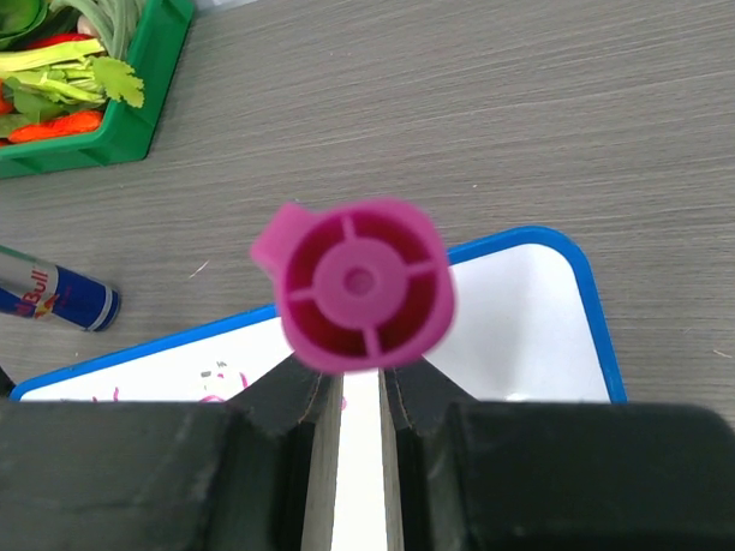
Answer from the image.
How much distance separates the camera from pixel x=239, y=4?
a. 26.2 centimeters
b. 53.6 centimeters
Answer: b.
Please report the distance between the lens and pixel x=40, y=57.
a. 31.3 centimeters
b. 50.3 centimeters
c. 130.1 centimeters
d. 80.9 centimeters
Answer: b.
what depth is pixel x=322, y=516 at
a. 29.1 centimeters
b. 15.7 centimeters
c. 4.6 centimeters
d. 8.5 centimeters
Answer: d.
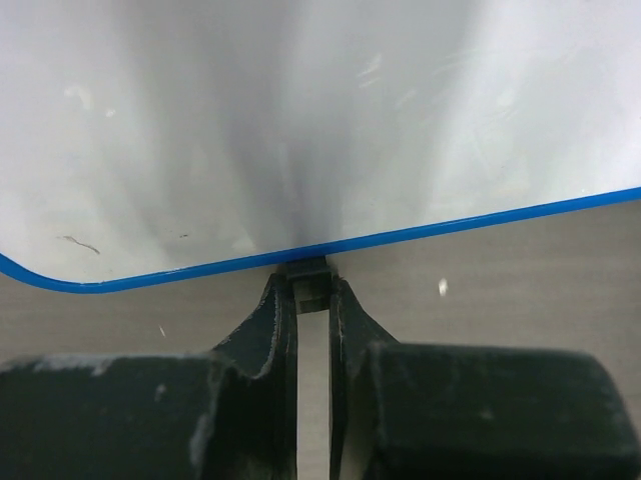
How much distance separates the camera from pixel x=441, y=186?
a. 11.3 centimeters
b. 4.3 centimeters
c. 7.0 centimeters
Answer: a.
Please report the distance between the lens and pixel x=299, y=254.
a. 12.8 centimeters
b. 8.1 centimeters
Answer: a.
what depth is pixel x=260, y=291 at
a. 15.4 centimeters
b. 6.0 centimeters
c. 3.7 centimeters
d. 9.6 centimeters
Answer: a.
